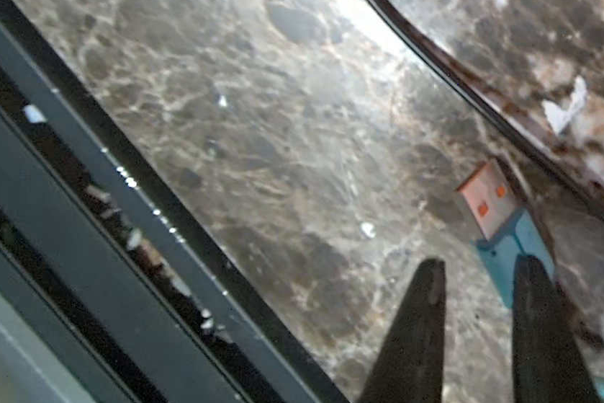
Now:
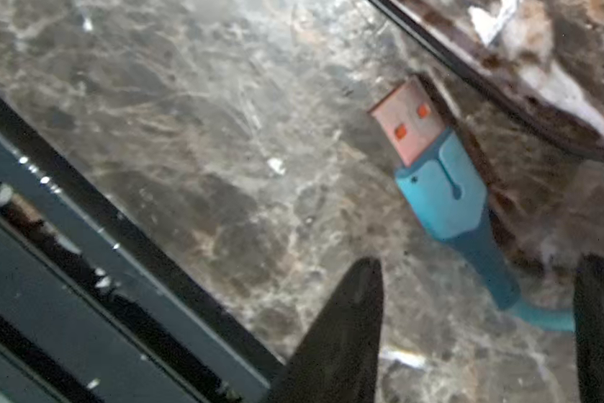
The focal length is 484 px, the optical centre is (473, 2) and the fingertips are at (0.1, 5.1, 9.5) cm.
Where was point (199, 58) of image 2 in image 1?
[310, 133]
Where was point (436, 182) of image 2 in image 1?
[510, 254]
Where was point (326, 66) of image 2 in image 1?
[417, 145]
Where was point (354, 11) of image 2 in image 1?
[443, 100]
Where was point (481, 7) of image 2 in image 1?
[553, 101]
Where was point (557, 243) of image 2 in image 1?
out of view
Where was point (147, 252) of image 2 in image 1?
[249, 299]
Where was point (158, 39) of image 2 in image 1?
[278, 116]
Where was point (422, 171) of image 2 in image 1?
[501, 245]
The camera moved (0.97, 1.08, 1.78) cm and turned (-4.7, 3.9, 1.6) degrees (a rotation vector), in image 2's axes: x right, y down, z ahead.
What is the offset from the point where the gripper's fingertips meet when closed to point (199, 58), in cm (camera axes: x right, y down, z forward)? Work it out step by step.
In image 1: (310, 133)
Lens distortion: small
Corrected for the turn = (310, 133) rotated by (4.7, -3.9, -1.6) degrees = (279, 99)
Parallax in x = 279 - 199 = 80 px
Pixels from centre = 279 - 473 = -194 px
Depth = (focal length · move right - pixels from centre · move ahead) / parallax = (484 · 0.97 - (-194) · 1.78) / 80 = (469.48 - (-345.32)) / 80 = 814.8 / 80 = 10.2 cm
Right of the camera = (x - centre x) · depth / focal length = (199 - 473) · 10.2 / 484 = -5.8 cm
Down from the camera = (y - centre y) · depth / focal length = (58 - 2) · 10.2 / 484 = 1.2 cm
Offset = (right, down, depth) - fingertips = (-5.8, 1.2, 10.2) - (0.1, 5.1, 9.5) = (-5.9, -3.9, 0.7) cm
Between the fingers? no
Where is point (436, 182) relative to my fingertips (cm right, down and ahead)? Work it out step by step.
In image 1: (510, 254)
Lens distortion: small
Corrected for the turn = (510, 254) rotated by (4.7, -3.9, -1.6) degrees = (482, 204)
Parallax in x = 482 - 436 = 46 px
Pixels from centre = 482 - 473 = 9 px
Depth = (focal length · move right - pixels from centre · move ahead) / parallax = (484 · 0.97 - 9 · 1.78) / 46 = (469.48 - 16.02) / 46 = 453.46 / 46 = 9.9 cm
Right of the camera ≈ -0.7 cm
Down from the camera ≈ 3.4 cm
Offset = (right, down, depth) - fingertips = (-0.7, 3.4, 9.9) - (0.1, 5.1, 9.5) = (-0.8, -1.7, 0.4) cm
Between the fingers? maybe
